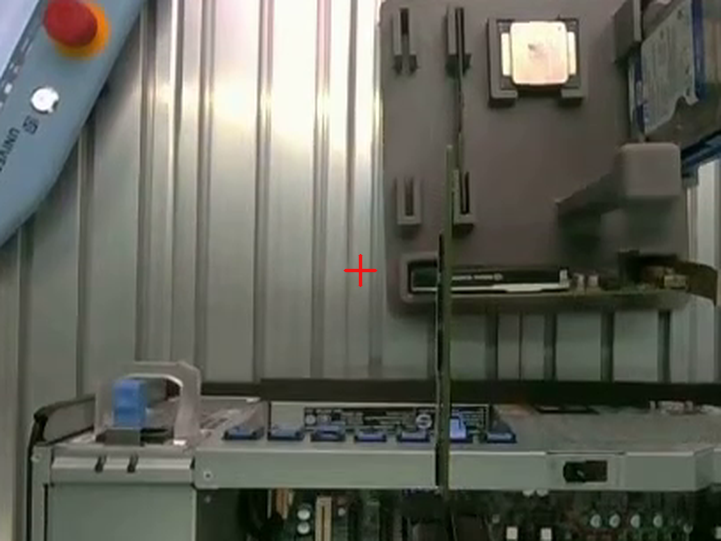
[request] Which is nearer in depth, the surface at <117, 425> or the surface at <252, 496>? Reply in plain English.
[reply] The surface at <117, 425> is the nearer one.
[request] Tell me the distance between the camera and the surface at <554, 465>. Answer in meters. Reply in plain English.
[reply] That's 0.300 m.
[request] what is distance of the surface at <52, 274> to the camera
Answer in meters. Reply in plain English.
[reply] About 0.487 m from the camera.
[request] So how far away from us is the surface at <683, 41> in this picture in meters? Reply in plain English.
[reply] The surface at <683, 41> sits about 0.374 m away.
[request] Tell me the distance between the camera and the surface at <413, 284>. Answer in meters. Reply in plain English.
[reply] 0.409 m or so.
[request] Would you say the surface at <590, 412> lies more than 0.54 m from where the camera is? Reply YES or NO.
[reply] NO
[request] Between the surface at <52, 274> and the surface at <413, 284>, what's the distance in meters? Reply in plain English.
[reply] I get 0.251 m.
